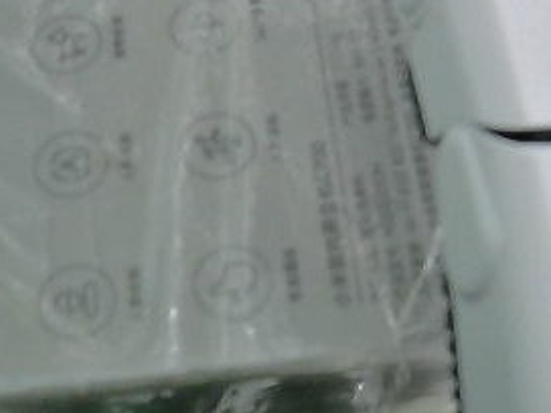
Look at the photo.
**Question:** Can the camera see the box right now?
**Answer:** Yep.

